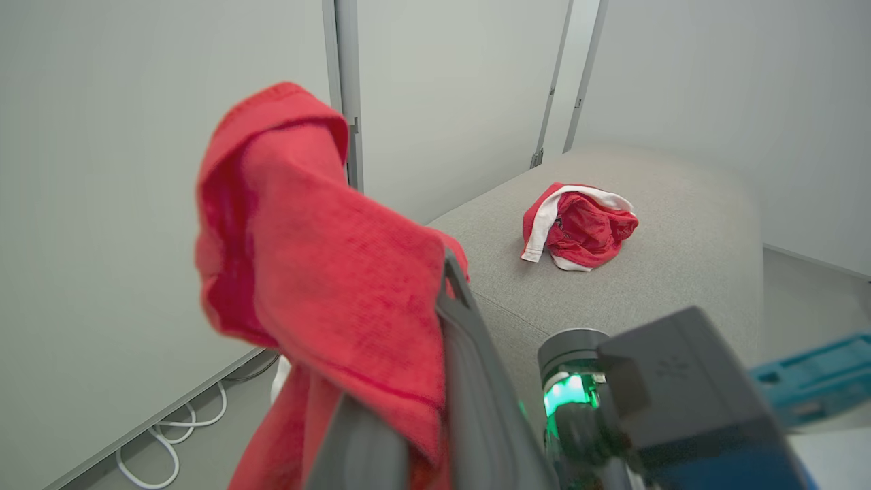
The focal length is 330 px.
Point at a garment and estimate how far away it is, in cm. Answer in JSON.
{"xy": [578, 228], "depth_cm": 48.8}
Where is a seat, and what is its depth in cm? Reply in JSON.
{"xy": [680, 286], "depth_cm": 47.1}
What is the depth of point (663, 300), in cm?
44.6
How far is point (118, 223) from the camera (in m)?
0.434
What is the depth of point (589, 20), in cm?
121.2
